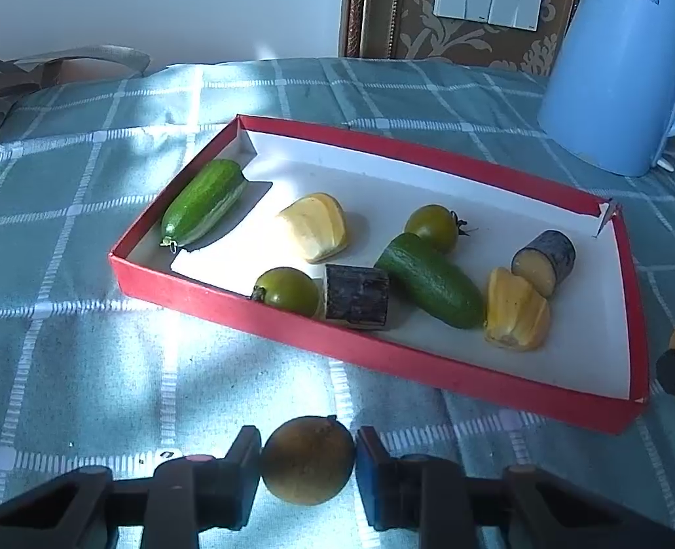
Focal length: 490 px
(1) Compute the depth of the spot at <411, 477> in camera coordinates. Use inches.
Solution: 3.8
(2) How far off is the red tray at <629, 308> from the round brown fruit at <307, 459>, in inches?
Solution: 9.6
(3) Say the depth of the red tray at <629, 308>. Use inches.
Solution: 10.7
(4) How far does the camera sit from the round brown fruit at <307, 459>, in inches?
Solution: 5.2
